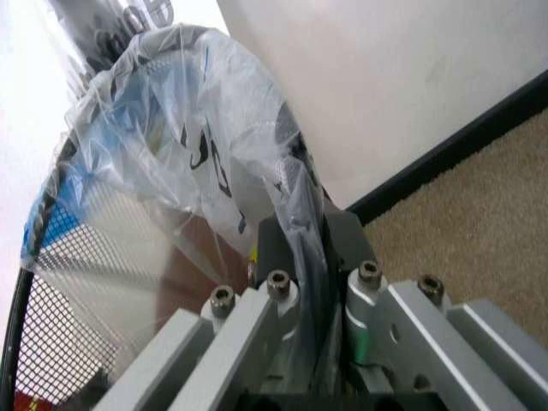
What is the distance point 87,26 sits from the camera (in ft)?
0.99

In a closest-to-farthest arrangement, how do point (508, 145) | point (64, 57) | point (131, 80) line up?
point (131, 80) → point (64, 57) → point (508, 145)

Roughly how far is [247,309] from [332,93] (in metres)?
0.38

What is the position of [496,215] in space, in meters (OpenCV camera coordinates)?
(0.347, 0.008, 0.426)

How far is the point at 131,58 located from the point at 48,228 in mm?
122

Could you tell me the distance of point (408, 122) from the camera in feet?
1.46

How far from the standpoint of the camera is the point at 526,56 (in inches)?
16.14

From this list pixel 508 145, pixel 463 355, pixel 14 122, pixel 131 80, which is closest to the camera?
pixel 463 355

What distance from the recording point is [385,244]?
1.673 ft

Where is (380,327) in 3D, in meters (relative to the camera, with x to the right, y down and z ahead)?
(0.031, 0.026, 0.080)

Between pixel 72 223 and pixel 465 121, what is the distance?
54.2cm

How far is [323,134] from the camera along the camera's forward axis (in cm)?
44.2

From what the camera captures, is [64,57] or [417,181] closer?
[64,57]

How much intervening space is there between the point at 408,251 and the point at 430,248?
3.3 centimetres

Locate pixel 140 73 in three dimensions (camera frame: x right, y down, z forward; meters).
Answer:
(-0.075, -0.058, 0.159)

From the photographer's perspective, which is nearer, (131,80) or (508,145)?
(131,80)

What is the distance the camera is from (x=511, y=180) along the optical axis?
0.43 metres

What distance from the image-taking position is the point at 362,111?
16.79 inches

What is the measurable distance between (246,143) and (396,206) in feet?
1.57

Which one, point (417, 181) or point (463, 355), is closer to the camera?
point (463, 355)

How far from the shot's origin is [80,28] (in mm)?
299

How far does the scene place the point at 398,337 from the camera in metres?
0.07

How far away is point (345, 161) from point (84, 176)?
37.8cm
